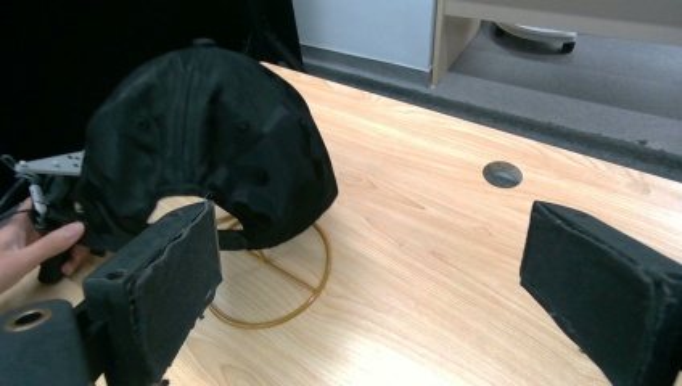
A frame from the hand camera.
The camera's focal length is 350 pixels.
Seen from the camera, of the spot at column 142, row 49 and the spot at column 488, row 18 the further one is the spot at column 142, row 49.
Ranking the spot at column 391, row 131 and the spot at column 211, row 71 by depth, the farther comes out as the spot at column 391, row 131.
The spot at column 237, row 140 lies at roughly 22.8 centimeters from the camera.
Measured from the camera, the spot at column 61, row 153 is 143.2 centimeters away.
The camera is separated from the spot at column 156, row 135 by 22.0 centimeters.
